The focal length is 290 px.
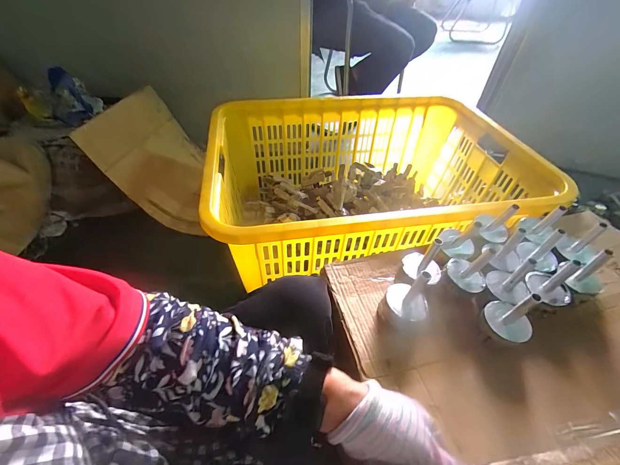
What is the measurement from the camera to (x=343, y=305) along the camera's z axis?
0.437 meters

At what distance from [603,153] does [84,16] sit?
87.12 inches

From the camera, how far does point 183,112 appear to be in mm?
1145

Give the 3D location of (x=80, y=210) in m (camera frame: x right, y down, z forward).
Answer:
(-0.754, -0.072, 0.937)

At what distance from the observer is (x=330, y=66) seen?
1.938 metres

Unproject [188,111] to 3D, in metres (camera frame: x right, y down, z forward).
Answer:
(-0.487, -0.487, 1.144)

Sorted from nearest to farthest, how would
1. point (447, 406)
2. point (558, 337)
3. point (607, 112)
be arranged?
point (447, 406) → point (558, 337) → point (607, 112)

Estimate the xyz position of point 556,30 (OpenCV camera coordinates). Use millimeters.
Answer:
(960, -786, 1111)

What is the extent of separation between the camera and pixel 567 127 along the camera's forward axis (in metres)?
1.339

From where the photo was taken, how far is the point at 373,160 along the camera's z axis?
3.608 ft

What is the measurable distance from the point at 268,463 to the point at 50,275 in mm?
346

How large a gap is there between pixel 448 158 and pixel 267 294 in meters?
0.911

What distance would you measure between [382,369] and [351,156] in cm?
85.8

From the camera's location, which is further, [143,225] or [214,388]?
[143,225]

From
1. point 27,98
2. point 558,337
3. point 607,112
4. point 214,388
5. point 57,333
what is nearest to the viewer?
point 57,333

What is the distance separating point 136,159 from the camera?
93.7 centimetres

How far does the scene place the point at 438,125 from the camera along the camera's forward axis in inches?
39.43

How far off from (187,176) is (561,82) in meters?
1.641

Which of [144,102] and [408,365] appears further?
[144,102]

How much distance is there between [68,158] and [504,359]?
116.5 centimetres

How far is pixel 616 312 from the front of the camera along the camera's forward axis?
0.457 meters

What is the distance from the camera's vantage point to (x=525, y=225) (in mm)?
534
